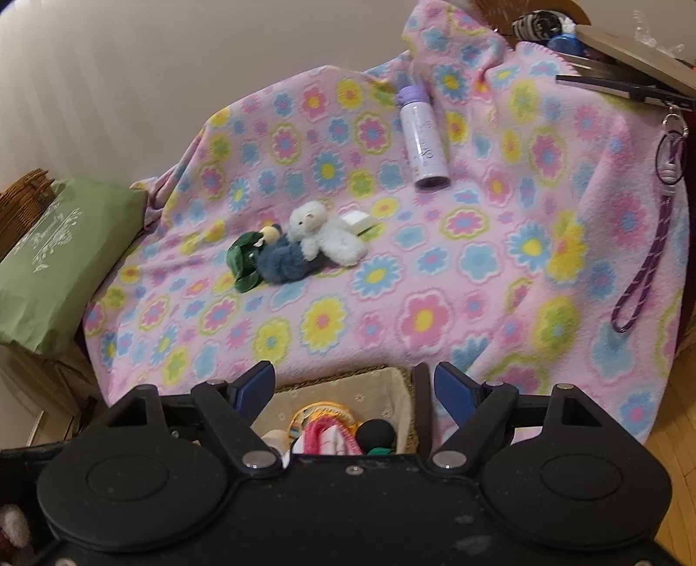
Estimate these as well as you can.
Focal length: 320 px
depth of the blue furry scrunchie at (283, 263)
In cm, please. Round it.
43 cm
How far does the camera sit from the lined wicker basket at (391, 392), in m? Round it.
0.31 m
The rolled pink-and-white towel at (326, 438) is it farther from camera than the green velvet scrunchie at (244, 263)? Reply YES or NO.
NO
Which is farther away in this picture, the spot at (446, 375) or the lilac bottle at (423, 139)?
the lilac bottle at (423, 139)
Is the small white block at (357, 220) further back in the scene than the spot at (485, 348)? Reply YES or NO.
YES
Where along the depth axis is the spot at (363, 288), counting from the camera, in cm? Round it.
38 cm
